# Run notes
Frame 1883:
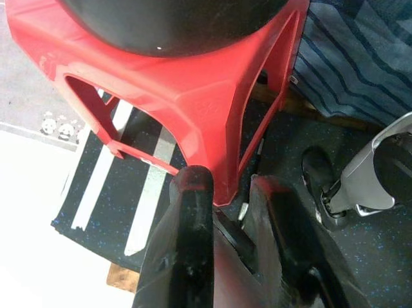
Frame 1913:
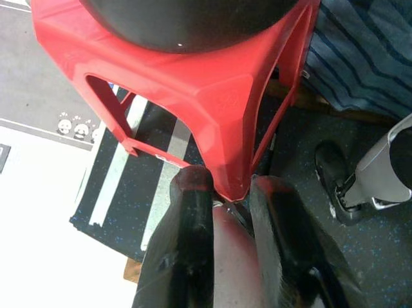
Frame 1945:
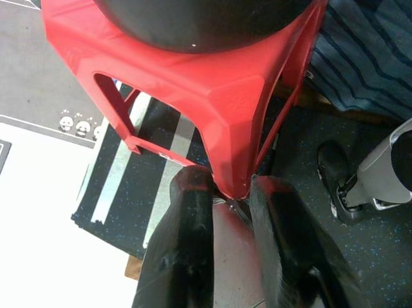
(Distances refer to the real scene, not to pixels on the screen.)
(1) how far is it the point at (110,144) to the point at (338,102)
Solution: 61.0 centimetres
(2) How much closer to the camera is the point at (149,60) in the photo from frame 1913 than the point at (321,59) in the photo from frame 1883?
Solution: 26.2 centimetres
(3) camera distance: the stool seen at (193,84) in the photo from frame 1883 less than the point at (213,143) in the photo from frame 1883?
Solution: yes
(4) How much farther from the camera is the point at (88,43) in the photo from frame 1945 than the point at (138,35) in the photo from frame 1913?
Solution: 6.5 centimetres
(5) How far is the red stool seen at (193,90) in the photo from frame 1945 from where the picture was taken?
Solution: 24.8 centimetres
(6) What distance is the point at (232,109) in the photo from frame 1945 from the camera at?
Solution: 26.2 centimetres
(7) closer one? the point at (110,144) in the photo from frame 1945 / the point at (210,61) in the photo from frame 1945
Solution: the point at (210,61) in the photo from frame 1945
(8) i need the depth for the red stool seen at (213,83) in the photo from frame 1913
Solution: 24.0 centimetres
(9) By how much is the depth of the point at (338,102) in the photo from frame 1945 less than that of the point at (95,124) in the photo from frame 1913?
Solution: 10.2 centimetres
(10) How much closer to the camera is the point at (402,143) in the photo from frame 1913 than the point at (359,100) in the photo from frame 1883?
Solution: 20.5 centimetres
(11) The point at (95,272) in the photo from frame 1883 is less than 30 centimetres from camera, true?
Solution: no
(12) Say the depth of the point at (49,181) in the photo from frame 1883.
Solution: 71.2 centimetres
